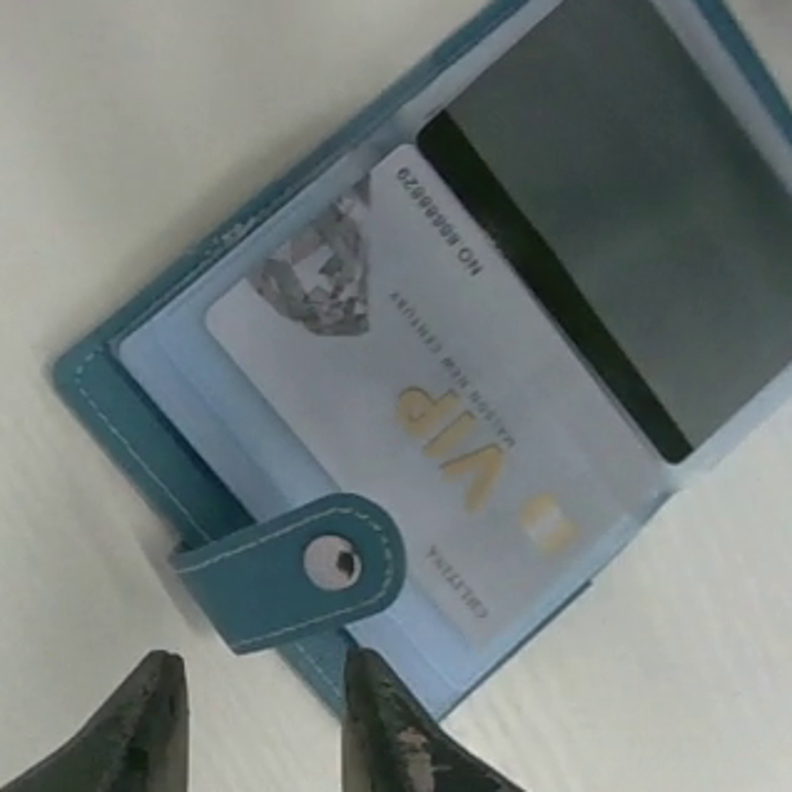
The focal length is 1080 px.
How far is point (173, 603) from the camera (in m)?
0.212
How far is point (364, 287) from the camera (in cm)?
20.6
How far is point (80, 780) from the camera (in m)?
0.097
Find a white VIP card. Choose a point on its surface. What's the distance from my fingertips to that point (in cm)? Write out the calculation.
Where the fingertips would meet: at (262, 676), depth: about 14.9 cm
White VIP card: at (387, 332), depth: about 20.7 cm
Forward = object depth - fingertip depth = 20.7 - 14.9 = 5.8 cm
Right of the fingertips: about 2.3 cm
Down from the fingertips: about -5.9 cm
Straight-line distance = sqrt(forward^2 + right^2 + down^2) = sqrt(5.8^2 + 2.3^2 + (-5.9)^2) = 8.6 cm
